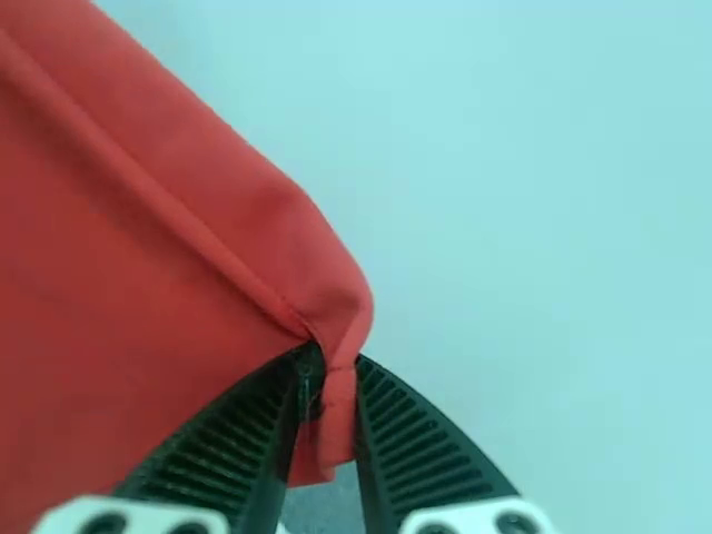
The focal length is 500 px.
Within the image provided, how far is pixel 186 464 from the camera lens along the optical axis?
0.282 feet
